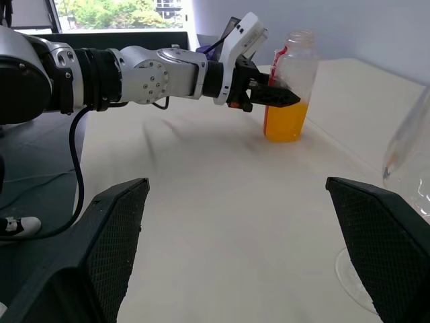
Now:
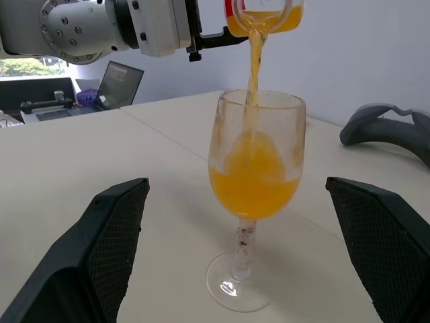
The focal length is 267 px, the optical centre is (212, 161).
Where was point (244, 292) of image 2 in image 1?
hidden
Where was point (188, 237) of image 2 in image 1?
[315, 224]
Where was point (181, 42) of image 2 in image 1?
moved
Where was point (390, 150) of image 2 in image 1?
out of view
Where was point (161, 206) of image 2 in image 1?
[286, 185]
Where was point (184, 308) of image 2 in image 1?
[311, 295]
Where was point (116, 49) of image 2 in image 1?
moved
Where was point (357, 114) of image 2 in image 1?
out of view
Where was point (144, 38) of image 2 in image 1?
moved
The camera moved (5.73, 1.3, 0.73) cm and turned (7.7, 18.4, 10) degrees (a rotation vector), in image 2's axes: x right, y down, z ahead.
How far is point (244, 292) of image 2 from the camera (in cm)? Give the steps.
Same point in image 1: hidden, so can't triangulate
Estimated depth ≈ 24.0 cm
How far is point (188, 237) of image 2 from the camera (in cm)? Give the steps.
Same point in image 1: (315, 224)
Lens distortion: small
Corrected for the turn = (315, 224) rotated by (-7.7, -18.4, -10) degrees = (239, 246)
Shift in x = 239 − 188 = 51 px
Pixels from centre = 239 − 212 = 27 px
Depth = (focal length × move right − pixels from centre × move ahead) / shift = (267 × 5.73 − 27 × 0.73) / 51 = (1529.91 − 19.71) / 51 = 1510.2 / 51 = 29.6 cm
